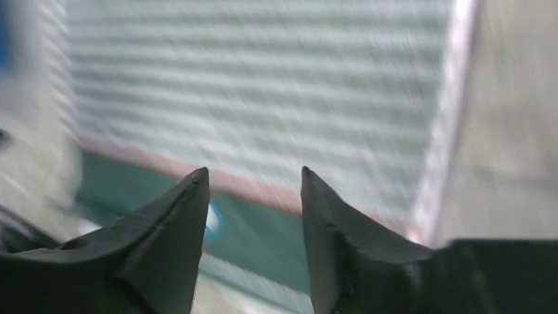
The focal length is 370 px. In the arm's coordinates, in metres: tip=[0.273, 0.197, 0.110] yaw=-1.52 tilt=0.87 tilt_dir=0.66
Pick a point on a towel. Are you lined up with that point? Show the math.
Towel: pixel (259, 52)
Where the gripper would land, going straight down: (344, 138)
Error right in the image ≈ -0.058 m
Error up in the image ≈ 0.052 m
Image right, in the arm's axes = (cos(yaw), sin(yaw)) = (cos(-1.52), sin(-1.52)) = (0.051, -0.999)
Image up, in the arm's axes = (-sin(yaw), cos(yaw)) = (0.999, 0.051)
Move = error right × image right + error up × image up = -0.058 × (0.051, -0.999) + 0.052 × (0.999, 0.051) = (0.049, 0.061) m
New position = tip + move = (0.273, 0.197) + (0.049, 0.061) = (0.322, 0.258) m
Length of the move = √(0.049² + 0.061²) = 0.078 m
Lined up (within 0.02 m)? 0.078 ≥ 0.02, so no
